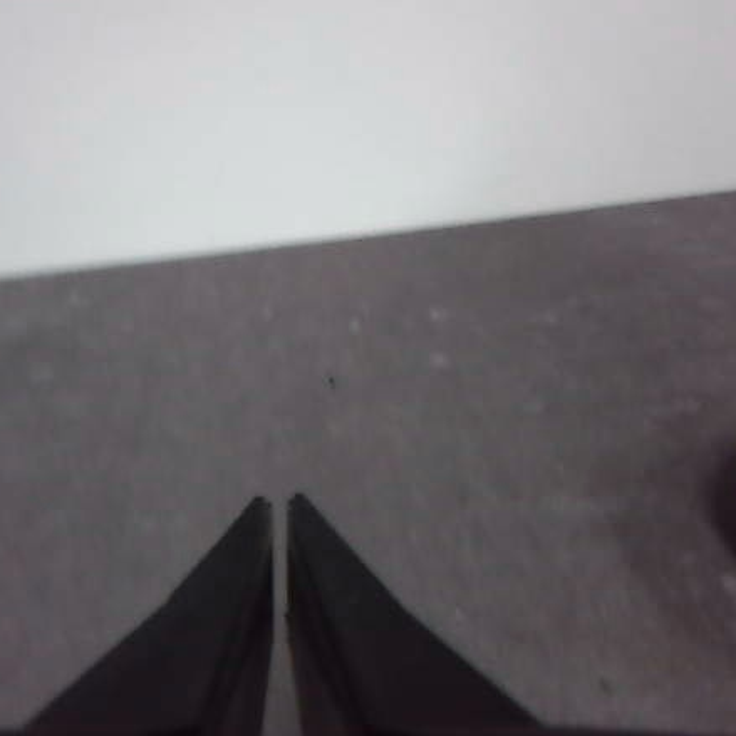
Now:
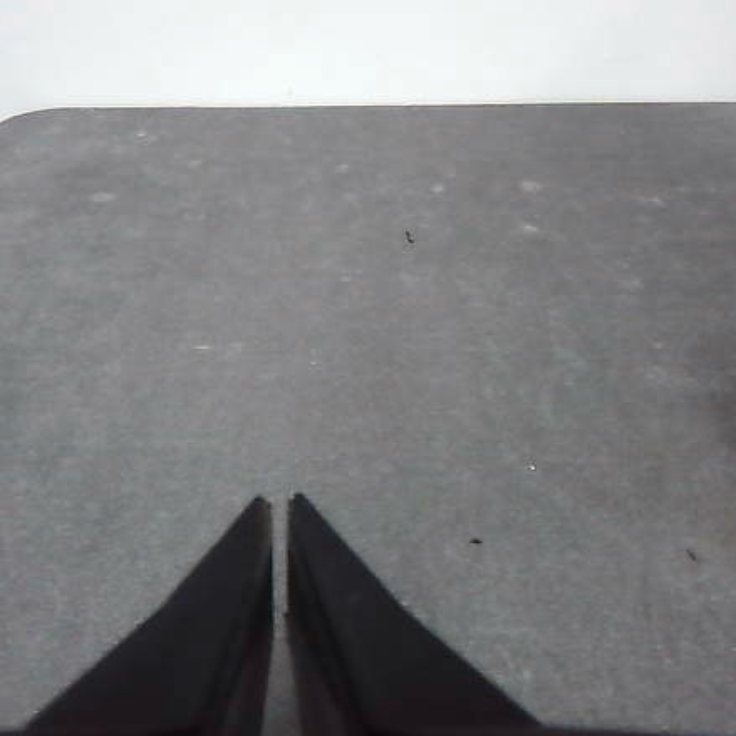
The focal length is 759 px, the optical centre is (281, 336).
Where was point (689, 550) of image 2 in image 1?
[602, 678]
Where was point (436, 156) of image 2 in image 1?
[351, 293]
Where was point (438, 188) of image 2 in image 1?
[355, 326]
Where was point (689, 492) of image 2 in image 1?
[598, 619]
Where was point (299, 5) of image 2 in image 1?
[210, 167]
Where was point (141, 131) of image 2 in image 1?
[74, 295]
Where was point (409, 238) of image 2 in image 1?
[331, 383]
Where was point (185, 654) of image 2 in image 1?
on the gripper
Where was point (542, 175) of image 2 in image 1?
[447, 302]
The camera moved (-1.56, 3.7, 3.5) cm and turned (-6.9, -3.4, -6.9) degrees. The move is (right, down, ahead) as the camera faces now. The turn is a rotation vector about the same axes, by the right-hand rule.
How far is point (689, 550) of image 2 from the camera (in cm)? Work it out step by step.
Match in image 1: (602, 678)
Lens distortion: small
Corrected for the turn = (602, 678) rotated by (6.9, 3.4, 6.9) degrees = (602, 617)
Parallax in x = 602 - 689 = -87 px
Pixels from centre = 602 - 281 = 321 px
Depth = (focal length * move right - pixels from centre * move ahead) / parallax = (759 * (-1.56) - 321 * 3.5) / (-87) = (-1184.04 - 1123.5) / (-87) = -2307.54 / (-87) = 26.5 cm
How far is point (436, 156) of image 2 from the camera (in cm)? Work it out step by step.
Match in image 1: (351, 293)
Lens distortion: small
Corrected for the turn = (351, 293) rotated by (6.9, 3.4, 6.9) degrees = (408, 211)
Parallax in y = 211 - 156 = 55 px
Pixels from centre = 211 - 336 = -125 px
Depth = (focal length * move down - pixels from centre * move ahead) / parallax = (759 * 3.7 - (-125) * 3.5) / 55 = (2808.3 - (-437.5)) / 55 = 3245.8 / 55 = 59.0 cm
